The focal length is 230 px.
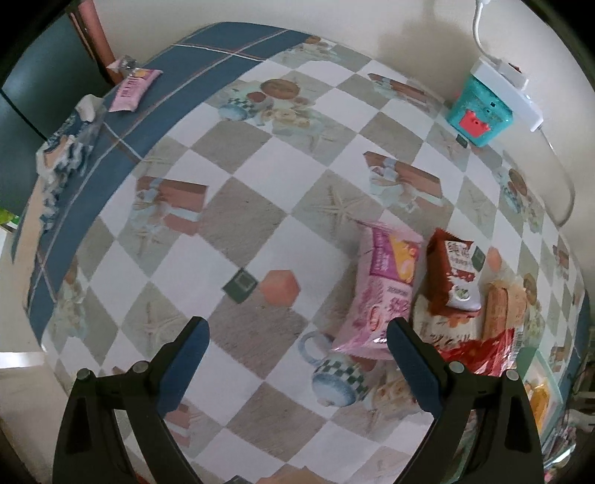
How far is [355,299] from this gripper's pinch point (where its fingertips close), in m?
0.04

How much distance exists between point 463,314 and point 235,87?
347mm

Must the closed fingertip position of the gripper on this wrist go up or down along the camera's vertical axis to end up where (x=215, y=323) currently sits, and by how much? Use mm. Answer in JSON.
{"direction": "down", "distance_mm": 19}

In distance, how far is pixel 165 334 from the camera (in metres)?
0.16

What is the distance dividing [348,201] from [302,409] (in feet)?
0.60

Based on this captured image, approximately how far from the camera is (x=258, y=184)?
196mm

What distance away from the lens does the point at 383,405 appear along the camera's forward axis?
0.518 feet

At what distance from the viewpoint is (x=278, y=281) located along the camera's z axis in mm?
179

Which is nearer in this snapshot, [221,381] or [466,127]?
[221,381]

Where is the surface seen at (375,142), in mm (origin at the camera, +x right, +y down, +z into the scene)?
(85, -122, 213)

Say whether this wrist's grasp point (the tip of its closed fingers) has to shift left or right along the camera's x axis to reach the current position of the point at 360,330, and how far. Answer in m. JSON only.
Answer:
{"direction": "right", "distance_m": 0.042}

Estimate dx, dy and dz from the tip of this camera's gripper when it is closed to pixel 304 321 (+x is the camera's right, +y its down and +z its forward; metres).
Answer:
(0.007, 0.016, 0.042)

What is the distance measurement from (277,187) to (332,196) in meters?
0.05

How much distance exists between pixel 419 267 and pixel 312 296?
0.333 ft

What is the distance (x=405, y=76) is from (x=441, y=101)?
0.07 meters

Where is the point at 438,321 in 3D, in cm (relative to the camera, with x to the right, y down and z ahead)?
(11.8, 5.5, 15.9)

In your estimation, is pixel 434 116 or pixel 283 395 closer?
pixel 283 395

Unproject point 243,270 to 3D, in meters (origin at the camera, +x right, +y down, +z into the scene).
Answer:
(-0.042, 0.011, 0.179)

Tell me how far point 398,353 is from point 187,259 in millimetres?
170

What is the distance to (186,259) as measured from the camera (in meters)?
0.18

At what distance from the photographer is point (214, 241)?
0.18 metres

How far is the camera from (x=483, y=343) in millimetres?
116

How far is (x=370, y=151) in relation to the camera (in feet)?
0.69

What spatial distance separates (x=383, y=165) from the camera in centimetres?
20.7

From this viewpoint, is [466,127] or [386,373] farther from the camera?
[466,127]
